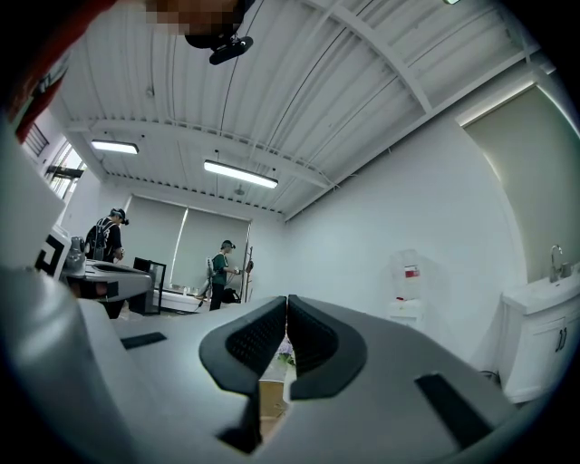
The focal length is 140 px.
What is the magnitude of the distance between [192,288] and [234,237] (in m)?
1.685

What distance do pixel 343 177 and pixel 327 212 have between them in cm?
73.1

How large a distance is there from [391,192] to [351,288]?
4.635ft

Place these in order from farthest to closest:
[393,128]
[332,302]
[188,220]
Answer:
1. [188,220]
2. [332,302]
3. [393,128]

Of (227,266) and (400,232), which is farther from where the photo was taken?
(227,266)

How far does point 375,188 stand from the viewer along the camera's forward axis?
67.03 inches

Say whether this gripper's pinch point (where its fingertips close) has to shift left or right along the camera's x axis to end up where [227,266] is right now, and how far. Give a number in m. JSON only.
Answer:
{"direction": "left", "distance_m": 1.192}

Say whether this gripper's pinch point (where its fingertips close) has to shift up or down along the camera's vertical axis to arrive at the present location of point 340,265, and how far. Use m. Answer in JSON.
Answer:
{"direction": "down", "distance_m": 0.510}

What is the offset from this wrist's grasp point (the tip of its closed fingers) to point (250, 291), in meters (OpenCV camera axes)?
(-0.948, 1.510, 3.103)

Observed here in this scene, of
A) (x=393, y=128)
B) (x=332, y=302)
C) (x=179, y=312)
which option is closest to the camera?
(x=393, y=128)

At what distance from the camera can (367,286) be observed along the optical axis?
1.545 meters

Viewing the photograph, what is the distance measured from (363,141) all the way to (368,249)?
155.3cm

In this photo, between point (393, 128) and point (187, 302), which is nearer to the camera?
point (393, 128)

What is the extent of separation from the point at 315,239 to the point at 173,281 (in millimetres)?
3532

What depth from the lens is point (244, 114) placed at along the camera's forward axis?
1.420 metres

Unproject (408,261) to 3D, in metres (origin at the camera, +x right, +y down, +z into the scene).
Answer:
(1.084, 0.290, 0.988)

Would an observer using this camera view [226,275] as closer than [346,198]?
No

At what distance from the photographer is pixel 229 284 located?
308.0 cm

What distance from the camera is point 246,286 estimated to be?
9.443ft

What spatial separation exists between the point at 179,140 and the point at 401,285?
3.230m

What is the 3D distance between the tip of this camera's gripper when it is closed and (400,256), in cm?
143.4

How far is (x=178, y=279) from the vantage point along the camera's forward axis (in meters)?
2.708

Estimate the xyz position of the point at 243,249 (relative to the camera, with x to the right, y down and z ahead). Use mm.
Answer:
(-1217, 546, 3561)

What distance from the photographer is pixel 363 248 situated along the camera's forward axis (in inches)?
68.02

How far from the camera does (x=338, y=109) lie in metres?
1.288

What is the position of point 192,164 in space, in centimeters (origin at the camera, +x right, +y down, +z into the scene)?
(-187.9, -127.5, 221.0)

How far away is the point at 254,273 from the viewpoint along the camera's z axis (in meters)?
3.372
